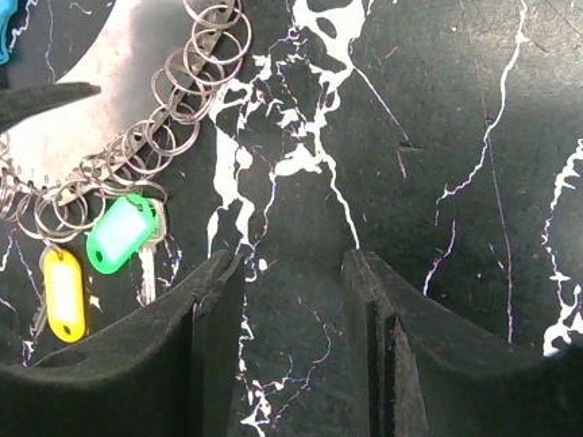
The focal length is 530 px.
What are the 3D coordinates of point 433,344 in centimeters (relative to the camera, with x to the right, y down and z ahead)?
(2.1, 1.9, 7.9)

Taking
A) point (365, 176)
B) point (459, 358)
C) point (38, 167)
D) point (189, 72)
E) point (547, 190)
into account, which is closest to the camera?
point (459, 358)

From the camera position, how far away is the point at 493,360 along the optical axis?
69mm

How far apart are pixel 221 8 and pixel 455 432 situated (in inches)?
7.13

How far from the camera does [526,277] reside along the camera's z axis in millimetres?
171

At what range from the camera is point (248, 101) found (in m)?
0.203

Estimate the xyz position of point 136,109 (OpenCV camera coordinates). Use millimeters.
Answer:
(-66, -47, 226)

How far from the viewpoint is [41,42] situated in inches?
9.65

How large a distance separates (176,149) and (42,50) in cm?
8.8

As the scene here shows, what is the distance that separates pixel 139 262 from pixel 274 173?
0.082 metres

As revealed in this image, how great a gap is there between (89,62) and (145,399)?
0.208 metres

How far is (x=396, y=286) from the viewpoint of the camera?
0.111 metres

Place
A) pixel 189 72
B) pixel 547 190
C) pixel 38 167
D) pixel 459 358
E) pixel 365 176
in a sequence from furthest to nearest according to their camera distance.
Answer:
pixel 38 167 → pixel 189 72 → pixel 365 176 → pixel 547 190 → pixel 459 358

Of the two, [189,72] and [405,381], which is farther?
[189,72]

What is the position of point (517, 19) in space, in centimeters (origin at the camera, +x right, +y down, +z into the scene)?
(6.9, -6.1, 15.7)

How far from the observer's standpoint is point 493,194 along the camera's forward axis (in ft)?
0.560

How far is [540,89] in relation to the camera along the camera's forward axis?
15.9 centimetres

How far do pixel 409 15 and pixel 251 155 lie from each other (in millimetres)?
78

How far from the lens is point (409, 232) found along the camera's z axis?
0.609 feet

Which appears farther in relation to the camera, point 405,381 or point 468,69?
point 468,69

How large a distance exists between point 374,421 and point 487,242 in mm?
84

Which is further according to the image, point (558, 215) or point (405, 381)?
point (558, 215)

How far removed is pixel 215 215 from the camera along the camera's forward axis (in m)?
0.221
